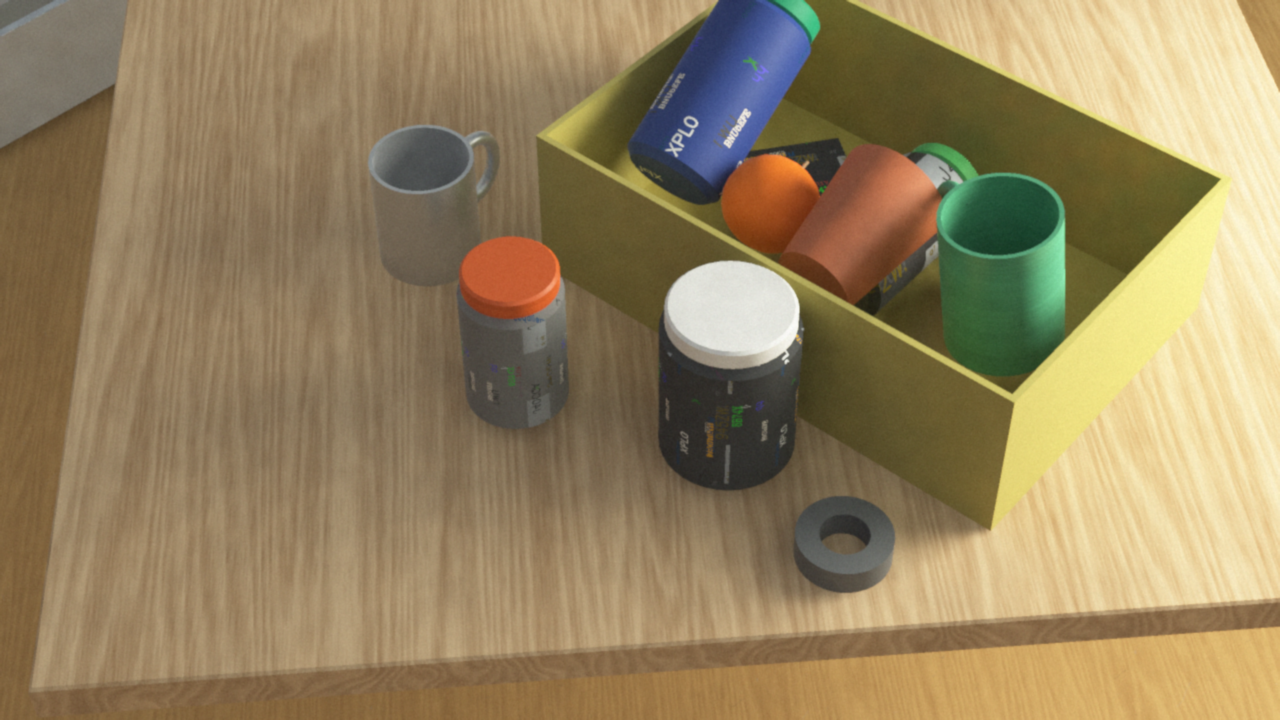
Input: length the cup at <864, 223> please
Options: 0.05m | 0.39m | 0.20m | 0.10m
Output: 0.10m
Input: Determine whether the cup at <864, 223> is wider than 0.17m.
Options: No | Yes
Output: No
